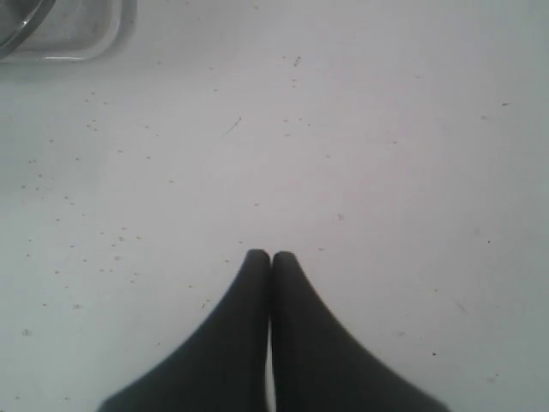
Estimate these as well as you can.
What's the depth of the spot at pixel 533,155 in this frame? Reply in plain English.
Relative to the camera, the spot at pixel 533,155 sits at a depth of 30.2 centimeters.
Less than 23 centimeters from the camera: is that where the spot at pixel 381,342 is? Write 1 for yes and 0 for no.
0
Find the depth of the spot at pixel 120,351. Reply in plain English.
The range from the camera to the spot at pixel 120,351 is 31.0 centimeters.
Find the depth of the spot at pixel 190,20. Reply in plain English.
The camera depth at the spot at pixel 190,20 is 32.7 centimeters.
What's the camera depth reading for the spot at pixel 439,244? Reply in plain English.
In this image, the depth of the spot at pixel 439,244 is roughly 30.1 centimeters.
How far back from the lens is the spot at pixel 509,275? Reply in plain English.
Along the camera's viewing axis, the spot at pixel 509,275 is 29.6 centimeters out.
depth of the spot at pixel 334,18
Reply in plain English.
The camera is separated from the spot at pixel 334,18 by 32.0 centimeters.
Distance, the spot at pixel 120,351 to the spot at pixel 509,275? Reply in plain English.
A string stretched from the spot at pixel 120,351 to the spot at pixel 509,275 would measure 28.1 centimeters.
